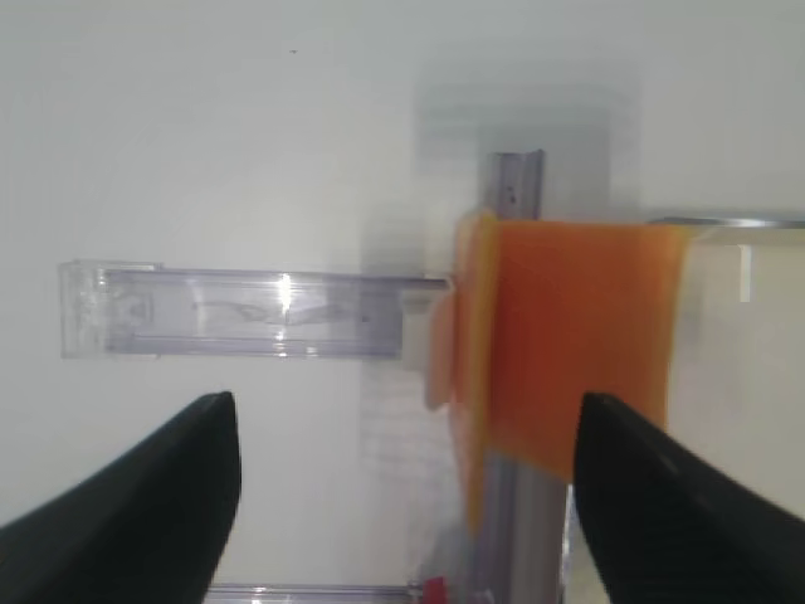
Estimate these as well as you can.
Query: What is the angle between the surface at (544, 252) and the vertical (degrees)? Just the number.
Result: 35
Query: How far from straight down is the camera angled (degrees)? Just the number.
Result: 11
